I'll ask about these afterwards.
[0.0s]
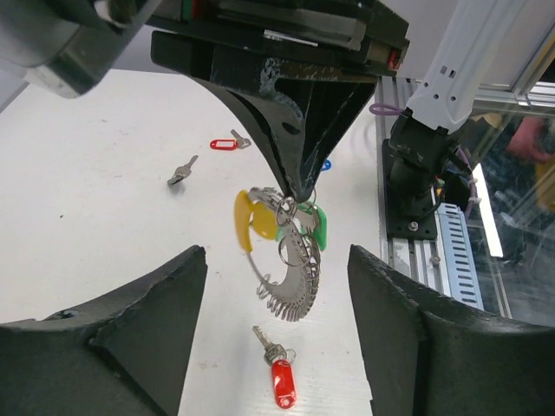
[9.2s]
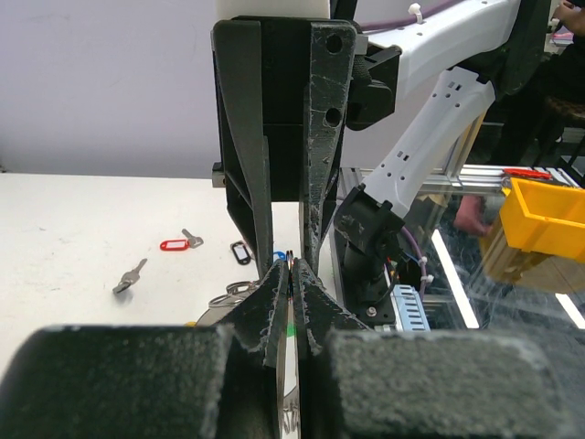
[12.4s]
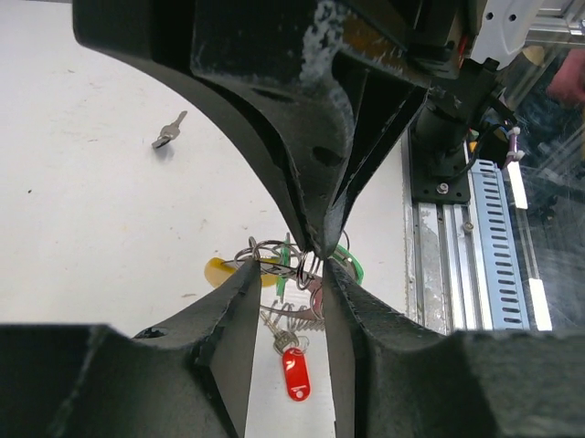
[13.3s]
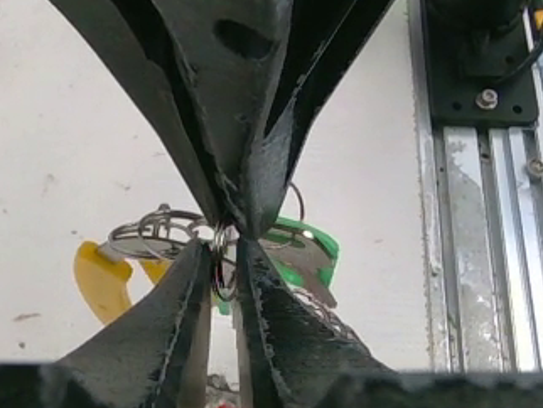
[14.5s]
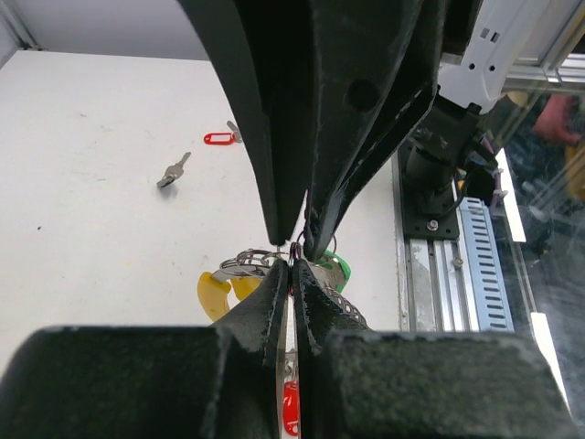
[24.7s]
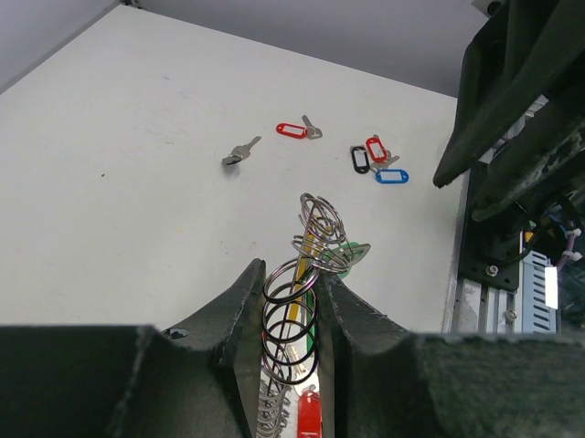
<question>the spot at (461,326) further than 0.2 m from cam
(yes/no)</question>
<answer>yes</answer>
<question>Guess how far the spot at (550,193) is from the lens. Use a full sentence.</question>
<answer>Relative to the camera, the spot at (550,193) sits at a depth of 0.360 m.</answer>
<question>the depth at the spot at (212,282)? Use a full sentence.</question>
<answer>The range from the camera to the spot at (212,282) is 0.408 m.</answer>
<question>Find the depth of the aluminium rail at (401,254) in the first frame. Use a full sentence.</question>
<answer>The aluminium rail at (401,254) in the first frame is at a depth of 0.468 m.</answer>
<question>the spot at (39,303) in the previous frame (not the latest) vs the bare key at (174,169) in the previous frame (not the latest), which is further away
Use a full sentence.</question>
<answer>Seen from the camera, of the spot at (39,303) in the previous frame (not the latest) and the bare key at (174,169) in the previous frame (not the latest) the further one is the bare key at (174,169) in the previous frame (not the latest).</answer>
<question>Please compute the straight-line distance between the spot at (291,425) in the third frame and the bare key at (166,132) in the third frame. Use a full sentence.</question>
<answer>The 3D distance between the spot at (291,425) in the third frame and the bare key at (166,132) in the third frame comes to 0.385 m.</answer>
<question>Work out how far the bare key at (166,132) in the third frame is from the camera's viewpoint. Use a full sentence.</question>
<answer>The bare key at (166,132) in the third frame sits 0.484 m from the camera.</answer>
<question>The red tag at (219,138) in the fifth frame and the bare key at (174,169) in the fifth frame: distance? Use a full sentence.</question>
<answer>The actual distance between the red tag at (219,138) in the fifth frame and the bare key at (174,169) in the fifth frame is close to 0.085 m.</answer>
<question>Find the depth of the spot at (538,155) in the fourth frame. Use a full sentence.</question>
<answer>The camera sees the spot at (538,155) in the fourth frame at a depth of 0.441 m.</answer>
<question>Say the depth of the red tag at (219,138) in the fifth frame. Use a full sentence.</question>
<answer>Along the camera's viewing axis, the red tag at (219,138) in the fifth frame is 0.550 m out.</answer>
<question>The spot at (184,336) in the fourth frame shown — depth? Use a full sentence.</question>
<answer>The distance between the lens and the spot at (184,336) in the fourth frame shown is 0.099 m.</answer>
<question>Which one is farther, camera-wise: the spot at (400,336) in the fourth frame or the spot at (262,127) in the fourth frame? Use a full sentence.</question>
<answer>Between the spot at (262,127) in the fourth frame and the spot at (400,336) in the fourth frame, the one that lies farther from the camera is the spot at (400,336) in the fourth frame.</answer>
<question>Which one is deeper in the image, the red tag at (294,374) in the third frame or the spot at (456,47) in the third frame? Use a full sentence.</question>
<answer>When the spot at (456,47) in the third frame and the red tag at (294,374) in the third frame are compared by camera distance, the farther is the red tag at (294,374) in the third frame.</answer>
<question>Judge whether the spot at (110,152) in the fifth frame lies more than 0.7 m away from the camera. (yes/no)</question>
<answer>no</answer>
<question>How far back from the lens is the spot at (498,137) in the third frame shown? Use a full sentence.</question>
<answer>The spot at (498,137) in the third frame shown lies at roughly 0.487 m from the camera.</answer>
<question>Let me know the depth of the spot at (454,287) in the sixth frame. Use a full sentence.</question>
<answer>The spot at (454,287) in the sixth frame sits 0.426 m from the camera.</answer>
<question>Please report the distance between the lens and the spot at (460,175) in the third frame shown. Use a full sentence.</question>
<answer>The camera is separated from the spot at (460,175) in the third frame shown by 0.446 m.</answer>
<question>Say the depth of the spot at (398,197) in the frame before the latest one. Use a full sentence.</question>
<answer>Seen from the camera, the spot at (398,197) in the frame before the latest one lies at a depth of 0.491 m.</answer>
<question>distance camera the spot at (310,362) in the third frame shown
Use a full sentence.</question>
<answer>The spot at (310,362) in the third frame shown sits 0.353 m from the camera.</answer>
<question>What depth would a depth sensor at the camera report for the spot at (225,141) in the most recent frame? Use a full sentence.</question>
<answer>The spot at (225,141) in the most recent frame lies at roughly 0.526 m from the camera.</answer>
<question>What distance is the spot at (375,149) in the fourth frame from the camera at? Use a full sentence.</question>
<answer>The distance from the camera to the spot at (375,149) in the fourth frame comes out to 0.435 m.</answer>
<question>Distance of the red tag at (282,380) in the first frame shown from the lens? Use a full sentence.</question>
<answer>The scene depth at the red tag at (282,380) in the first frame shown is 0.365 m.</answer>
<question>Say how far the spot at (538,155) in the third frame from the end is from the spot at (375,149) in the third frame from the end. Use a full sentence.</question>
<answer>The direct distance between the spot at (538,155) in the third frame from the end and the spot at (375,149) in the third frame from the end works out to 0.107 m.</answer>
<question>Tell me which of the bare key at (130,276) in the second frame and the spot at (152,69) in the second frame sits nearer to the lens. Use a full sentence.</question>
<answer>Between the bare key at (130,276) in the second frame and the spot at (152,69) in the second frame, the lens is nearest to the bare key at (130,276) in the second frame.</answer>
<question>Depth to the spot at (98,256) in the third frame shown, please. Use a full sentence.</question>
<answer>The spot at (98,256) in the third frame shown appears at a camera distance of 0.406 m.</answer>
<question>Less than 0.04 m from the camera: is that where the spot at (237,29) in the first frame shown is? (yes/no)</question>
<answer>no</answer>
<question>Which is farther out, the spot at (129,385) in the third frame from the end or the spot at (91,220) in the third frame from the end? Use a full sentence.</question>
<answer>Of the spot at (129,385) in the third frame from the end and the spot at (91,220) in the third frame from the end, the more remote from the camera is the spot at (91,220) in the third frame from the end.</answer>
